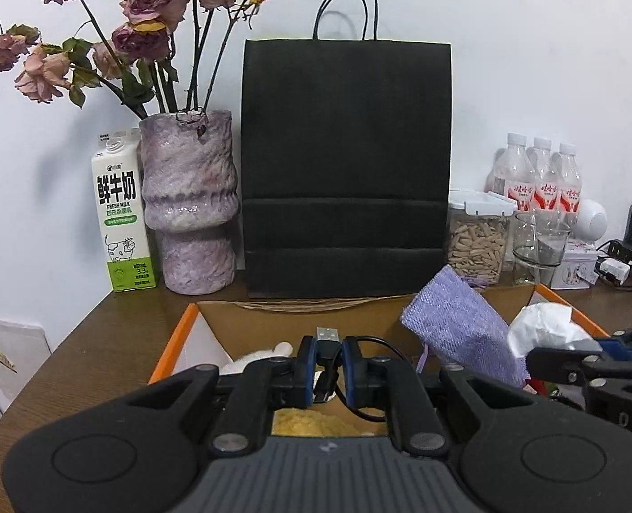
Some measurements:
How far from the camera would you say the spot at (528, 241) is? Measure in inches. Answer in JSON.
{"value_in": 16.5}
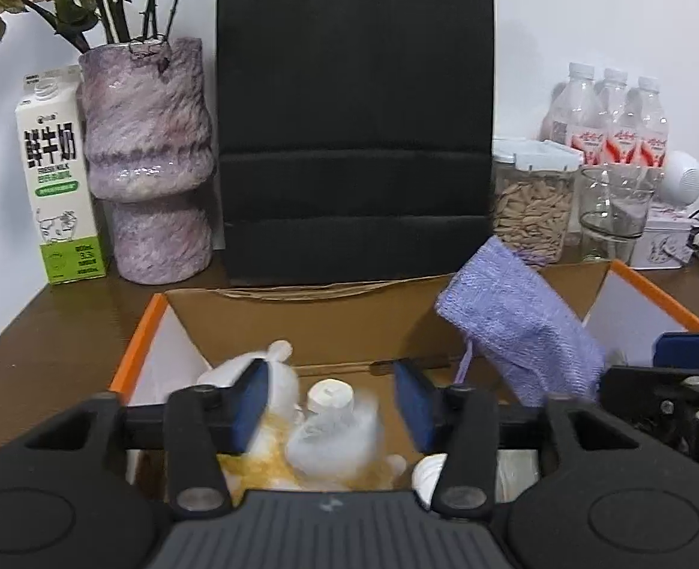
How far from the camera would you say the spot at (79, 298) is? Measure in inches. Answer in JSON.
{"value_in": 15.8}
